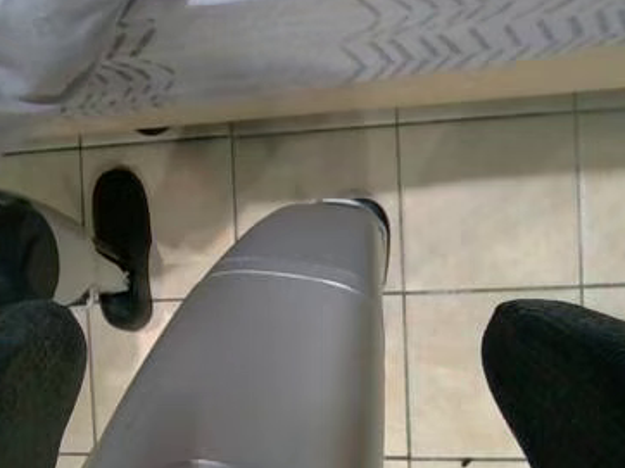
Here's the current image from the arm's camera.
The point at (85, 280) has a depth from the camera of 0.56 m.
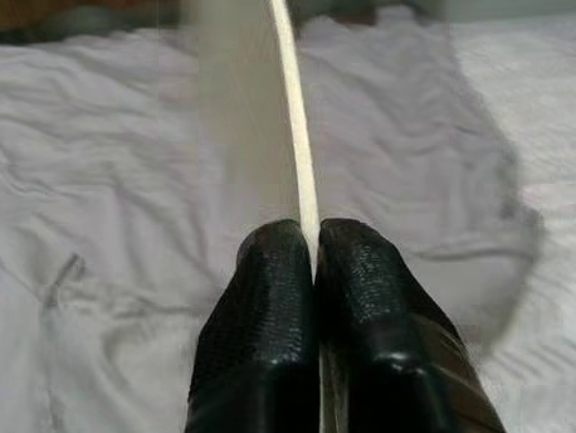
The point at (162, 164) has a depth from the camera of 0.67 m.
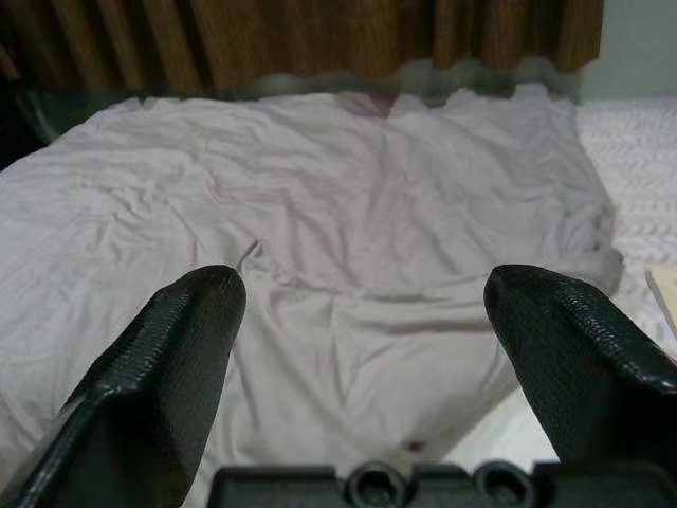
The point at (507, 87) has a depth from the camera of 1.03 m.
